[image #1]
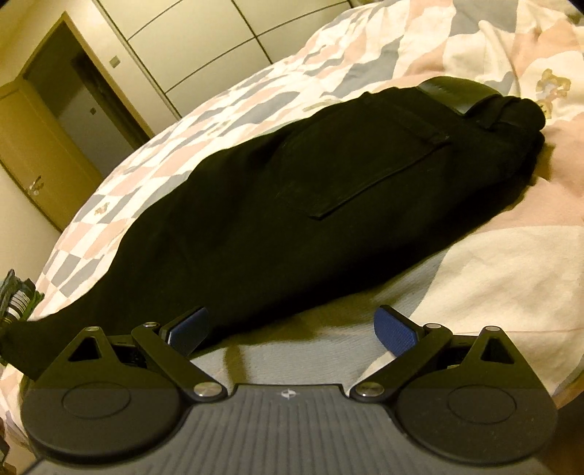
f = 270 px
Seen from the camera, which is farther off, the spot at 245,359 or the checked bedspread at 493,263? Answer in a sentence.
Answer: Of the spot at 245,359 and the checked bedspread at 493,263, the camera is farther from the spot at 245,359.
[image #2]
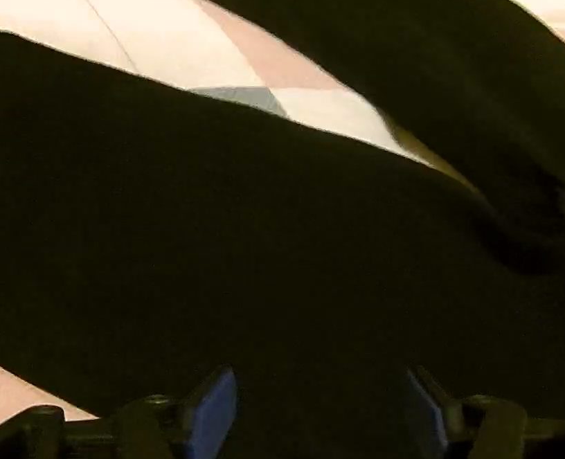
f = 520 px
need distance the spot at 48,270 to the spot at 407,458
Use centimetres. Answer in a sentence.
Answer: The Euclidean distance from the spot at 48,270 to the spot at 407,458 measures 21.3 cm.
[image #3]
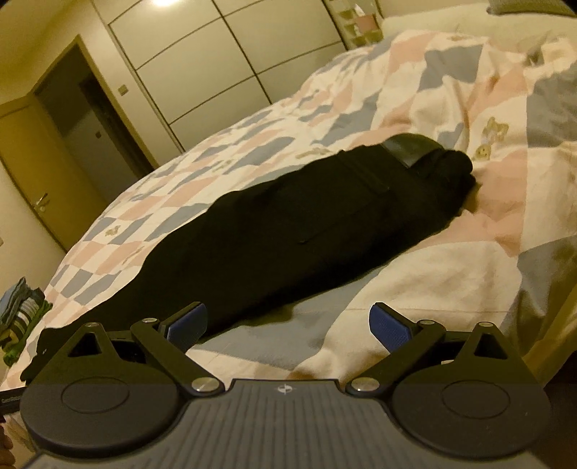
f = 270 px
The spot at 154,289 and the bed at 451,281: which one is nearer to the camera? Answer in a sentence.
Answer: Of the spot at 154,289 and the bed at 451,281, the camera is closer to the bed at 451,281.
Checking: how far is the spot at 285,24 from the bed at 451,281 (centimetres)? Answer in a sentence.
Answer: In the real scene, the spot at 285,24 and the bed at 451,281 are separated by 245.2 cm, point to point.
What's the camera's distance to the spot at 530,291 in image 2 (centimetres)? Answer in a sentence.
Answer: The range from the camera to the spot at 530,291 in image 2 is 29.2 cm.
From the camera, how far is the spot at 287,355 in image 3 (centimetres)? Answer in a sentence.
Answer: Relative to the camera, the spot at 287,355 in image 3 sits at a depth of 20.5 cm.
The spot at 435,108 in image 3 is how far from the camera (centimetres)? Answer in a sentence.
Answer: From where the picture was taken, the spot at 435,108 in image 3 is about 35.2 cm away.
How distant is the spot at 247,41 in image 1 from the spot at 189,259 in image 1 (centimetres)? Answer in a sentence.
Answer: The spot at 189,259 in image 1 and the spot at 247,41 in image 1 sit about 222.7 cm from each other.
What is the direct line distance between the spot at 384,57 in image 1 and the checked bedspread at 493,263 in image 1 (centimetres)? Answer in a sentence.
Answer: Measured point to point, the spot at 384,57 in image 1 and the checked bedspread at 493,263 in image 1 are 47.1 cm apart.
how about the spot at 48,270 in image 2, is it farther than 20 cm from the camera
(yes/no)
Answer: yes
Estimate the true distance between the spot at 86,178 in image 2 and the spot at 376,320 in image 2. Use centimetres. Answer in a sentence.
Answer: The segment joining the spot at 86,178 in image 2 and the spot at 376,320 in image 2 has a length of 17.3 cm.
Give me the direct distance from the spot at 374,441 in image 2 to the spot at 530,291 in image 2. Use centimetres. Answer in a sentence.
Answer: The Euclidean distance from the spot at 374,441 in image 2 to the spot at 530,291 in image 2 measures 13.5 cm.
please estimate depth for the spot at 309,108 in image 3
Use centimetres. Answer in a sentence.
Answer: Along the camera's viewing axis, the spot at 309,108 in image 3 is 85.7 cm out.
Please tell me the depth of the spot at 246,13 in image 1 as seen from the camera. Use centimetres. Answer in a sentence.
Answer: The distance from the camera to the spot at 246,13 in image 1 is 153.7 cm.
